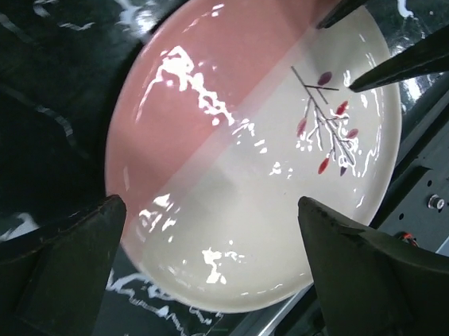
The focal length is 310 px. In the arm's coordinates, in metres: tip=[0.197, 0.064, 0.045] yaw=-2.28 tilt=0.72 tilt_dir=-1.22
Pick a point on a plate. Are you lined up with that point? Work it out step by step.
Plate: at (238, 121)
Going straight down, the gripper lands at: (189, 185)
Error right in the picture ≈ 0.030 m
Error up in the picture ≈ 0.036 m
Picture right, in the arm's axes = (cos(yaw), sin(yaw)) = (cos(-2.28), sin(-2.28)) = (-0.651, -0.759)
Picture up, in the arm's axes = (-sin(yaw), cos(yaw)) = (0.759, -0.651)
Move = error right · picture right + error up · picture up = 0.030 · (-0.651, -0.759) + 0.036 · (0.759, -0.651) = (0.008, -0.046) m
Target = tip + move = (0.197, 0.064) + (0.008, -0.046) = (0.205, 0.018) m
Length of the move = √(0.008² + (-0.046)²) = 0.047 m
Lined up (within 0.02 m)? 0.047 ≥ 0.02, so no
